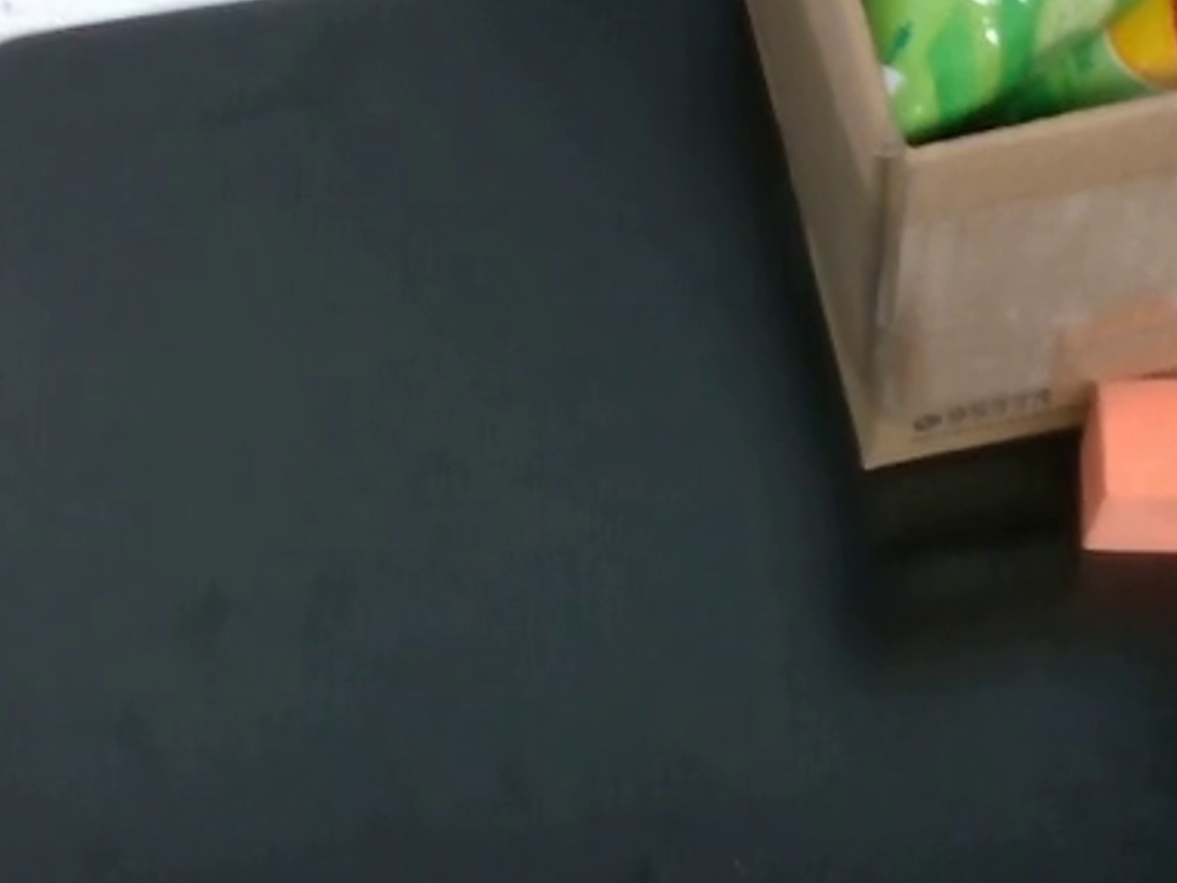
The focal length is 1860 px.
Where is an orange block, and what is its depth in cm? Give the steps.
Position in the image: (1160, 449)
Opposite edges: (1160, 381), (1160, 551)
Size in the image = 551 - 381 = 170 px
Real size ≈ 4.8 cm
Distance from the camera = focal length · real size / size in the image = 1860 · 4.8 / 170 = 52.5 cm
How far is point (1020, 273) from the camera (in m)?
0.463
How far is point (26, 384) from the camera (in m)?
0.601
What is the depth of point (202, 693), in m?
0.548
